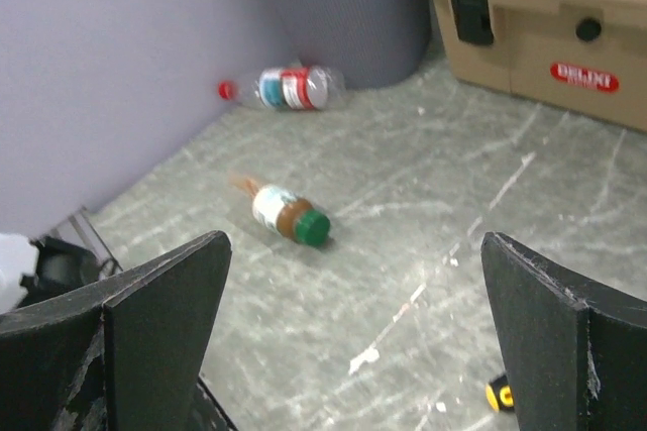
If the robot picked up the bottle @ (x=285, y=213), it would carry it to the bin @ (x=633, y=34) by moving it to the right in the frame.
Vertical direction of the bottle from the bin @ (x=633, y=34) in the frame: down
